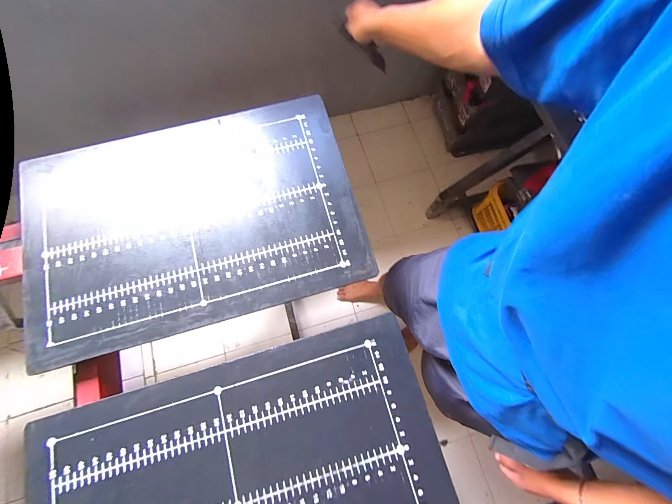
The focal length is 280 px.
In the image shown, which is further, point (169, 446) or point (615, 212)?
point (169, 446)

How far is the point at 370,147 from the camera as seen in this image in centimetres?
162.6

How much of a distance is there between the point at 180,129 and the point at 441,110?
1.405 m

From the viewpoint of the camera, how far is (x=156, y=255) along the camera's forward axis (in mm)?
506

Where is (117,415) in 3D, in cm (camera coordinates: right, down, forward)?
(-33.9, 25.3, 43.8)

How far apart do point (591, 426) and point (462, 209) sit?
129.3 cm

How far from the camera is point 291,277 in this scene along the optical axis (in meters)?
0.500

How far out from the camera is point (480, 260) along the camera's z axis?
1.430ft

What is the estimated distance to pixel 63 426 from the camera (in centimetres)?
43.2

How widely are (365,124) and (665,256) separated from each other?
163.4 cm

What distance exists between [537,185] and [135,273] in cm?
129.6

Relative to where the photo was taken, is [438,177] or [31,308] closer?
[31,308]

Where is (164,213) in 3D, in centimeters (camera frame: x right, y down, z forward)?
(-32.4, -7.2, 53.5)

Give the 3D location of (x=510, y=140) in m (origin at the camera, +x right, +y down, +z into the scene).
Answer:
(0.903, -0.577, 1.468)

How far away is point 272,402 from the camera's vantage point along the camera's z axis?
44.7cm

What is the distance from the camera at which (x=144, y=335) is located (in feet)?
1.554

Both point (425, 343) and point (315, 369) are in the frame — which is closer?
point (315, 369)

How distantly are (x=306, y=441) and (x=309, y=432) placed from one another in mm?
14

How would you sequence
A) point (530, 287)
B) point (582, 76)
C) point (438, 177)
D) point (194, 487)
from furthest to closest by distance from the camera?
1. point (438, 177)
2. point (194, 487)
3. point (530, 287)
4. point (582, 76)

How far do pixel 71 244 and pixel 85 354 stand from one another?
200 millimetres

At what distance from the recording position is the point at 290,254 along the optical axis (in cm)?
51.2

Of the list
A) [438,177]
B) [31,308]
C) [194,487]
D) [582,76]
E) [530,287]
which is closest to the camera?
[582,76]

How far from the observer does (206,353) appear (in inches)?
51.34
